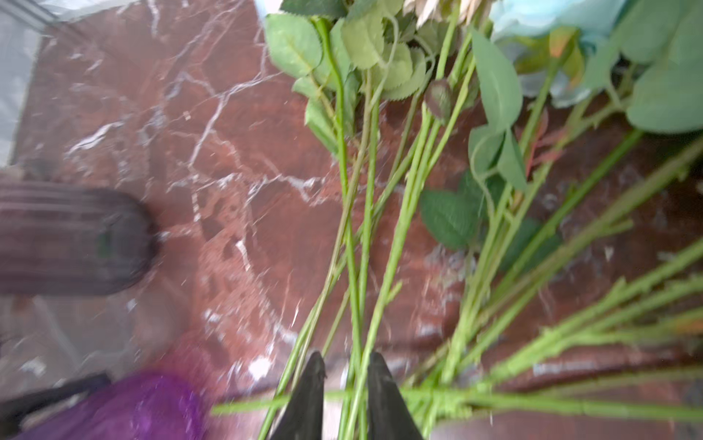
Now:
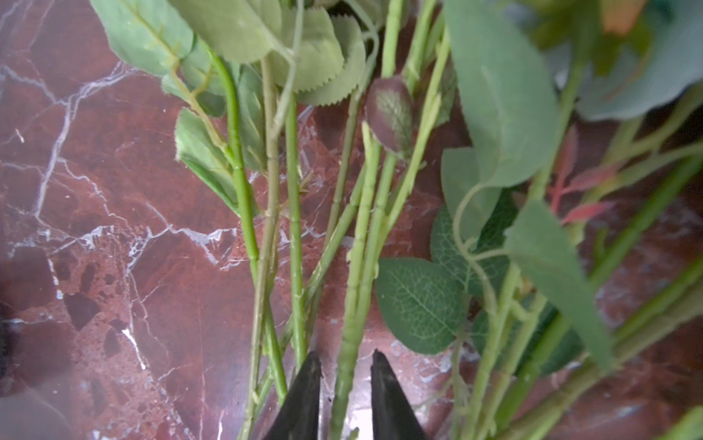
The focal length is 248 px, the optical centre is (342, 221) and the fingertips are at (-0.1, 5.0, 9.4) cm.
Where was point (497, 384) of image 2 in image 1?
[492, 262]
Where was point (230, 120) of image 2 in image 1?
[338, 103]
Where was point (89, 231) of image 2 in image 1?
[224, 176]
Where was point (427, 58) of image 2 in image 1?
[463, 71]
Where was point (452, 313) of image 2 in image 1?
[468, 227]
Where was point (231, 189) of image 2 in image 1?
[334, 144]
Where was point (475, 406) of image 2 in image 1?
[477, 277]
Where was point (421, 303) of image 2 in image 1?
[448, 217]
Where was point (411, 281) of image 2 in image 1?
[443, 204]
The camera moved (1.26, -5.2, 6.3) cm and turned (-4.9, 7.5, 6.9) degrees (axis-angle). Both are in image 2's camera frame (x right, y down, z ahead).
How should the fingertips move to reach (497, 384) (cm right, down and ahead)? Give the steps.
Match in image 1: (492, 262)
Lens distortion: small
Corrected for the turn = (492, 262) rotated by (4.9, -7.5, -6.9) degrees = (452, 223)
Parallax in y = 223 − 384 = -161 px
Pixels from centre = 223 − 221 = 2 px
Depth = (focal length × move down − pixels from centre × move ahead) ÷ parallax = (248 × (-5.2) − 2 × 6.3) ÷ (-161) = (-1289.6 − 12.6) ÷ (-161) = -1302.2 ÷ (-161) = 8.1 cm
Right of the camera ≈ 5.1 cm
Down from the camera ≈ 5.0 cm
Offset = (right, down, depth) − fingertips = (5.1, 5.0, 8.1) − (-0.1, 5.0, 9.4) = (5.2, 0.0, -1.3) cm
If I closed now, would that point be between the fingertips? no
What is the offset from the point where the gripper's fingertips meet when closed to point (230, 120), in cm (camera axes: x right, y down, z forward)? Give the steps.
Match in image 1: (338, 103)
Lens distortion: small
Corrected for the turn = (338, 103) rotated by (4.9, -7.5, -6.9) degrees = (288, 77)
Parallax in x = 288 − 230 = 58 px
Pixels from centre = 288 − 342 = -54 px
Depth = (focal length × move right − pixels from centre × move ahead) ÷ parallax = (248 × 1.26 − (-54) × 6.3) ÷ 58 = (312.48 − (-340.2)) ÷ 58 = 652.68 ÷ 58 = 11.3 cm
Right of the camera ≈ -5.1 cm
Down from the camera ≈ -4.3 cm
Offset = (right, down, depth) − fingertips = (-5.1, -4.3, 11.3) − (-0.1, 5.0, 9.4) = (-5.0, -9.3, 1.9) cm
If I closed now, would that point be between the fingertips? no
